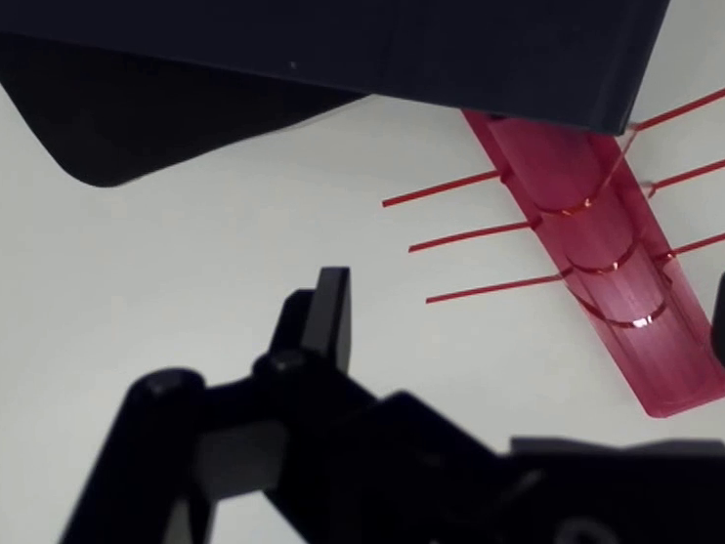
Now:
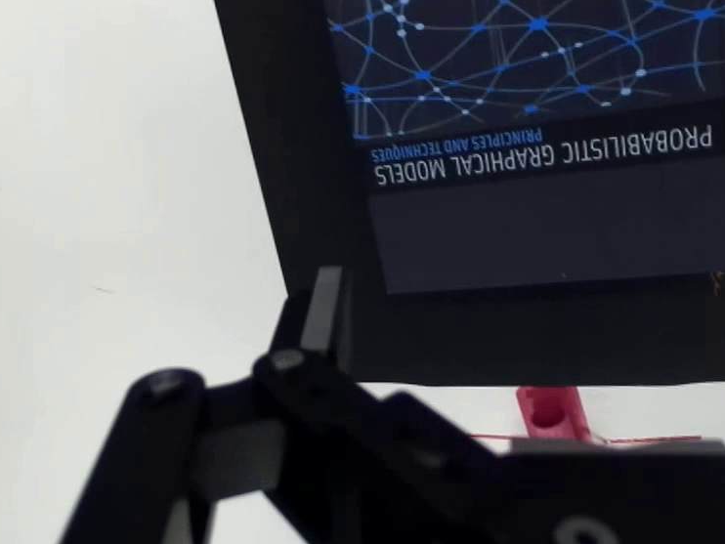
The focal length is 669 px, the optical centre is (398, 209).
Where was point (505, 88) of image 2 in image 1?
out of view
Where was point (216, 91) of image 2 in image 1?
out of view
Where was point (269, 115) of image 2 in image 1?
out of view
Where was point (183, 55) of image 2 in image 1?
out of view
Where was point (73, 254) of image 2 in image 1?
out of view
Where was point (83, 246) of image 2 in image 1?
out of view
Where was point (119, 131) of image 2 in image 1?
out of view
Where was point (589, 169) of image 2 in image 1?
out of view
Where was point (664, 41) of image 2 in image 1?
out of view
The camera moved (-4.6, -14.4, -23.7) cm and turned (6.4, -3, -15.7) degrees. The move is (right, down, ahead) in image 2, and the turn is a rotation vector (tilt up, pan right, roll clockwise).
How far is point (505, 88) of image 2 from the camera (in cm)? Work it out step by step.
In image 1: out of view, so can't triangulate
Depth by eye ≈ 36.2 cm
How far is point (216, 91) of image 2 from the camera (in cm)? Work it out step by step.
In image 1: out of view, so can't triangulate
Depth by eye ≈ 45.8 cm
